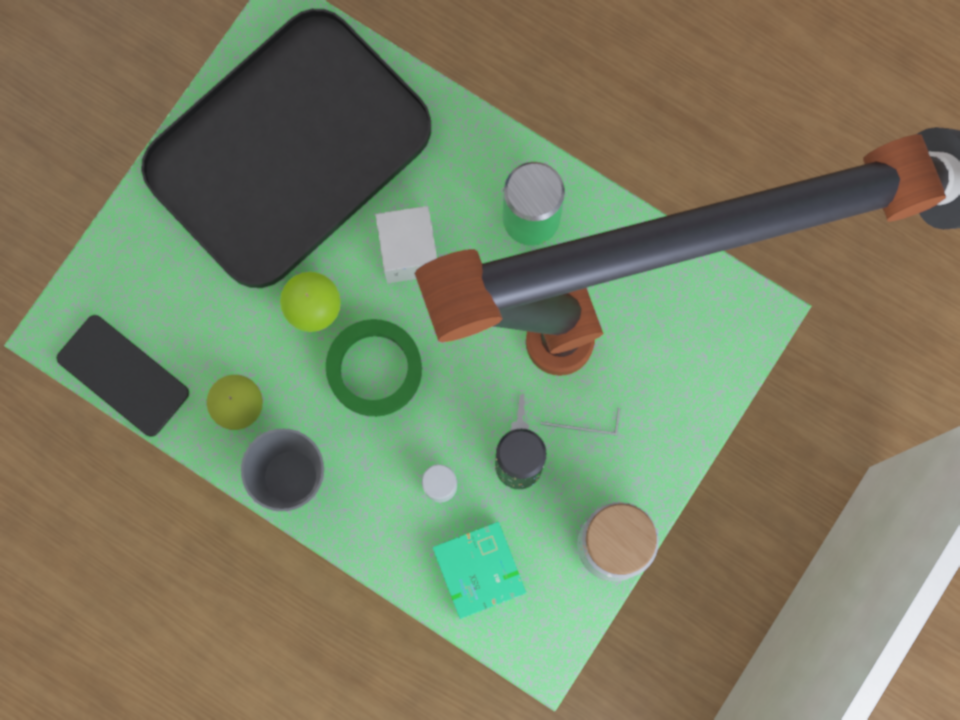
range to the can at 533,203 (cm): 181
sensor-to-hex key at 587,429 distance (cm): 189
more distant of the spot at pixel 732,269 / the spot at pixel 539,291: spot at pixel 732,269
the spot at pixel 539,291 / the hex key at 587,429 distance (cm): 45
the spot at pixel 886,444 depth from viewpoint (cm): 251
